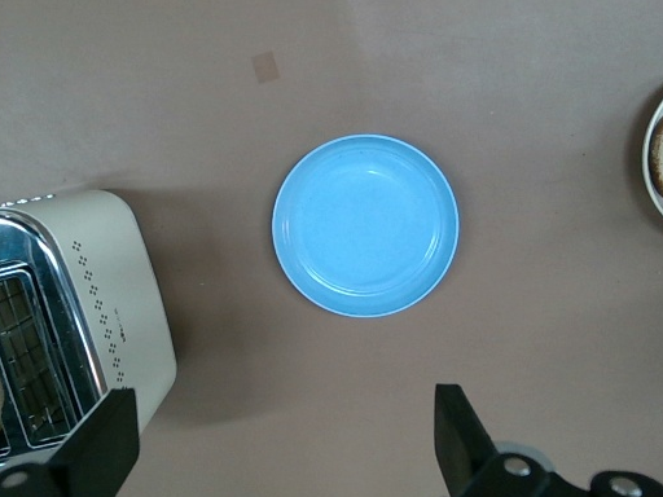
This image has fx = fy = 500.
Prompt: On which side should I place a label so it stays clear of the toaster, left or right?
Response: right

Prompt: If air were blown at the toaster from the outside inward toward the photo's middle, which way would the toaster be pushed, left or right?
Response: right

